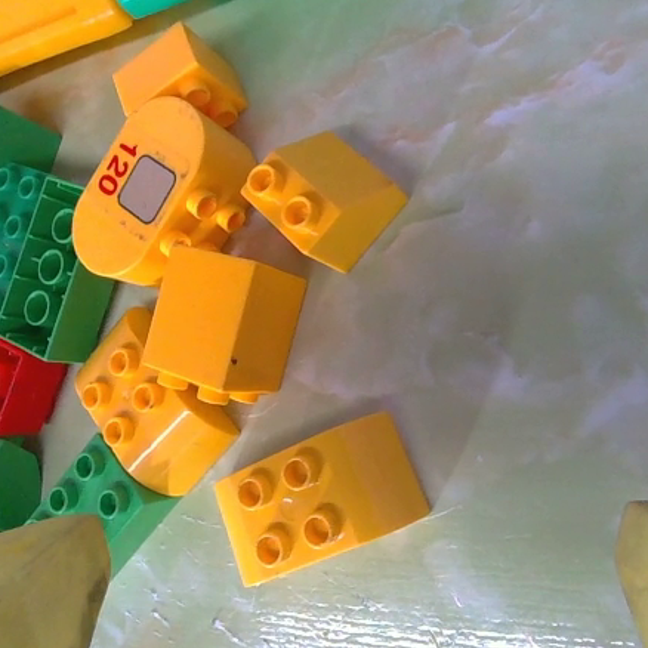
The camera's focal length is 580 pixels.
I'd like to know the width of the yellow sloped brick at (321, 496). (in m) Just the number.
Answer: 0.031
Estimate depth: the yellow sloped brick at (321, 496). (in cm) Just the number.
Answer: 15.8
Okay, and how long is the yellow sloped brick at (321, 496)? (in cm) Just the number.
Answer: 6.0
